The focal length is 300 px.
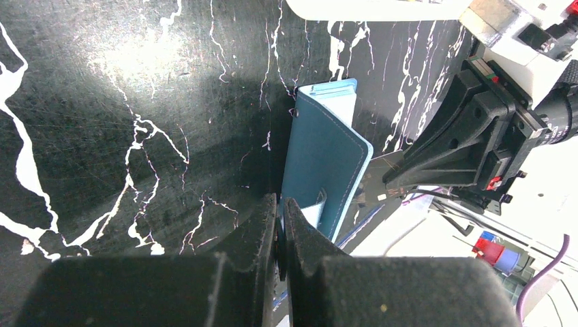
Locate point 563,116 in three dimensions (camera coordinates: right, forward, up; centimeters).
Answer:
(20.7, 21.6, 3.7)

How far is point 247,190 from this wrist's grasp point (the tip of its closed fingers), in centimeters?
7.3

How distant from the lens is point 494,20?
0.173 meters

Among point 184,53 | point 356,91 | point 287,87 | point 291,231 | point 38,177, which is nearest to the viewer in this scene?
point 291,231

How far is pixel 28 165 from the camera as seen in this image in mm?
113

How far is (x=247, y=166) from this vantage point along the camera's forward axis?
206mm

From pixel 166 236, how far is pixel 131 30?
0.384 ft

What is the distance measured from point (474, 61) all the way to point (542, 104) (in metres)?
0.056

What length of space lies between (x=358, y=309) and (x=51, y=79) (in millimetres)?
129

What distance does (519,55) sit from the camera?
177mm

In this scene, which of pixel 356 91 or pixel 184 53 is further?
pixel 356 91

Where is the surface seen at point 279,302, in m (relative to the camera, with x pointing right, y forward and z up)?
(-0.005, 0.353, -0.163)

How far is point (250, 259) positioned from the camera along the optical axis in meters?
0.072

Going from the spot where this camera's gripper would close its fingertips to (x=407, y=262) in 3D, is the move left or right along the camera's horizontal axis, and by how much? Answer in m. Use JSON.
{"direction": "right", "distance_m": 0.016}

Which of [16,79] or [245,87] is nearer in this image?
[16,79]

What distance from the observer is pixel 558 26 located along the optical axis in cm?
16.4

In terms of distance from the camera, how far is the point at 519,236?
70.8 centimetres

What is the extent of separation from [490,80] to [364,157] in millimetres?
139

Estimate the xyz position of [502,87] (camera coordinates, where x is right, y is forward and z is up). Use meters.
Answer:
(0.160, 0.213, 0.058)

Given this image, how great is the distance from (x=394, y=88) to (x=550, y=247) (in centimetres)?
68.2

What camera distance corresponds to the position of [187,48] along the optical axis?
138mm

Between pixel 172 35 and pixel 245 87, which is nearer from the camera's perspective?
pixel 172 35

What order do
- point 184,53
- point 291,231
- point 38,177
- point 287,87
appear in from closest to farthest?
point 291,231 < point 38,177 < point 184,53 < point 287,87

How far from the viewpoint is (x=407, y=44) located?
0.990 ft

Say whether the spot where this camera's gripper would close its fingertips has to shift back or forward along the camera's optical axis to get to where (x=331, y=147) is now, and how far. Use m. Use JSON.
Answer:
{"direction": "forward", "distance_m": 0.027}

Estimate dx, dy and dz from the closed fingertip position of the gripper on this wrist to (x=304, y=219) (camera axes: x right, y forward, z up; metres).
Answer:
(0.010, -0.044, -0.001)

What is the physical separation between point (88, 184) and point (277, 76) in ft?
0.395
